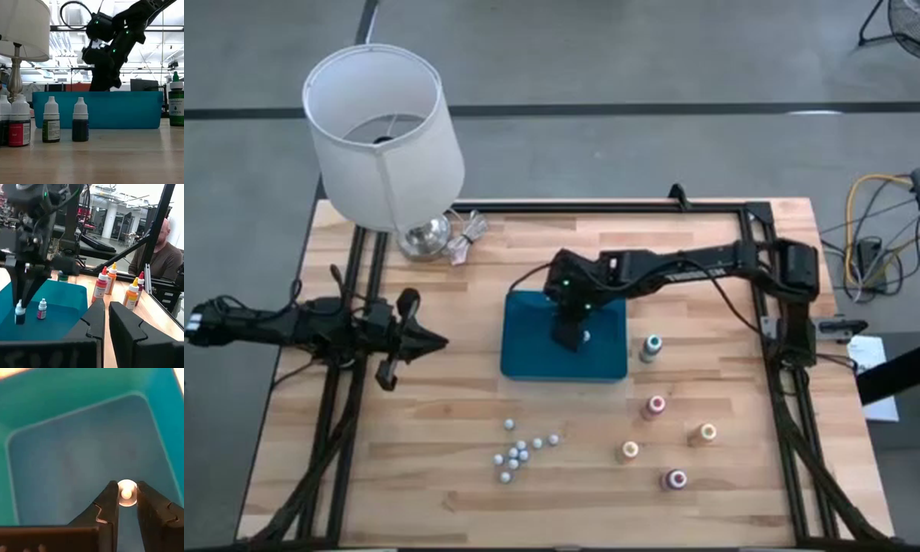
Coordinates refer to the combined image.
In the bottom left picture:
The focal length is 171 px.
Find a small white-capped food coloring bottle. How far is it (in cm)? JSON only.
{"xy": [126, 492], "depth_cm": 10.3}
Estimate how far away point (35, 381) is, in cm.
14.2
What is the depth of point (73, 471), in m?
0.18
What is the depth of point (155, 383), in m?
0.15
